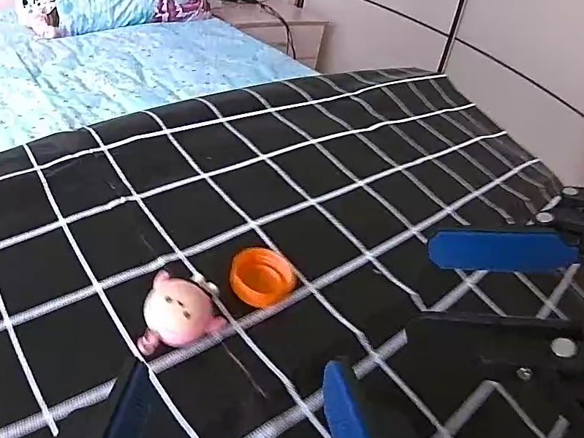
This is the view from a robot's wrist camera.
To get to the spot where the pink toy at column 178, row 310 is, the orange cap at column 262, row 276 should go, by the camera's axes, 0.037 m to the left, 0.013 m down and 0.038 m back.
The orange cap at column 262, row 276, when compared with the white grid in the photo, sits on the right.
